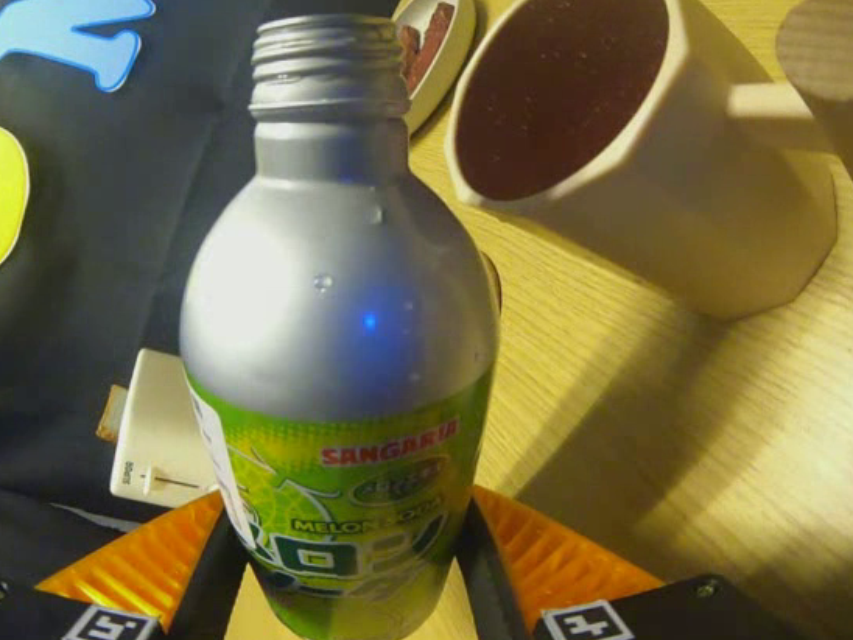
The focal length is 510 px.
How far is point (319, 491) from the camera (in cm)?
8.7
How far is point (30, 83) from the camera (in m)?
0.639
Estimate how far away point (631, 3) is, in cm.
11.5
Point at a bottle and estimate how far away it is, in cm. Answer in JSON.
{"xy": [341, 307], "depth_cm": 7.7}
